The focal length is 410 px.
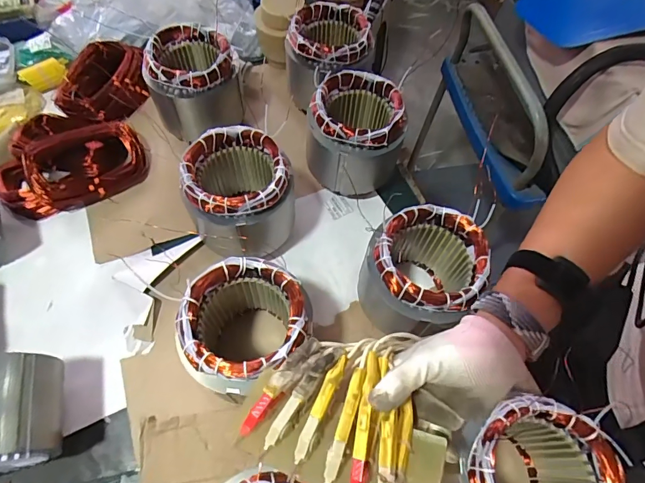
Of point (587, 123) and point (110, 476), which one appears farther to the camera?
point (587, 123)

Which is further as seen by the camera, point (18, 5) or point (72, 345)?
point (18, 5)

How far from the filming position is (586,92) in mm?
784

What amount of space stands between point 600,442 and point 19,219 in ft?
2.812

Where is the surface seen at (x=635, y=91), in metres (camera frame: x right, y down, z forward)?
(0.542, -0.262, 0.709)

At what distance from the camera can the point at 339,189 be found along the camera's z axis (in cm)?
69.5

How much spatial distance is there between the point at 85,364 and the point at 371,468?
44.3 centimetres

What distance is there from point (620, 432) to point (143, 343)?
578 mm

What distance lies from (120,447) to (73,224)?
367 mm

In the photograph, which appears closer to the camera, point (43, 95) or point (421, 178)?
point (43, 95)

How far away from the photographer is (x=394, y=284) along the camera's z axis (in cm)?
50.1

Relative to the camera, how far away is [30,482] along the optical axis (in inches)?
20.09

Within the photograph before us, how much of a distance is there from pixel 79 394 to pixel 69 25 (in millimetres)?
754

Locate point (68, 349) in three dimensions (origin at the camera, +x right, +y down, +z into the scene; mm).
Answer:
(-364, 155, 584)

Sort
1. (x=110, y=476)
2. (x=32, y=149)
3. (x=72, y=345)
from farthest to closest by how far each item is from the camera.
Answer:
(x=32, y=149), (x=72, y=345), (x=110, y=476)

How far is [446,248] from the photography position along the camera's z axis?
57.1 centimetres

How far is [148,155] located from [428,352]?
0.588 metres

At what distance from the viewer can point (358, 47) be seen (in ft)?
2.230

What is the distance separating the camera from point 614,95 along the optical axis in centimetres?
74.1

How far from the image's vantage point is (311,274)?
64.5 cm

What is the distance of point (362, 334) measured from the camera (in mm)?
637

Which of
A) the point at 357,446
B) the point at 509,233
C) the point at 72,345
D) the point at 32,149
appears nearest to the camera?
the point at 357,446

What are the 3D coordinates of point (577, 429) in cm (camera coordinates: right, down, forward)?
(25.5, 18.8, 41.9)
